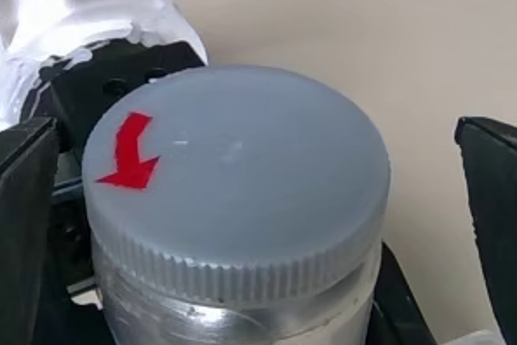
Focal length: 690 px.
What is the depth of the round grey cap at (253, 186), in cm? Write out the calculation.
Actual size ≈ 4.7 cm
Edge pixels: (84, 186), (389, 186)
Size in the image = 389 - 84 = 305 px
Depth = focal length × actual size / size in the image = 690 × 4.7 / 305 = 10.6 cm
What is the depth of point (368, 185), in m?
0.102
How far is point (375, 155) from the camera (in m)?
0.107
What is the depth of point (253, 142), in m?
0.110
